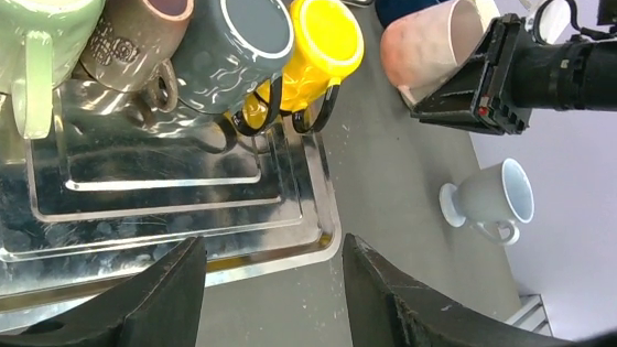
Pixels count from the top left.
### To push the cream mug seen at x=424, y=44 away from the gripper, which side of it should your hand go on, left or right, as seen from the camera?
left

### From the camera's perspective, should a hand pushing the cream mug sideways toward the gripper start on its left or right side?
right

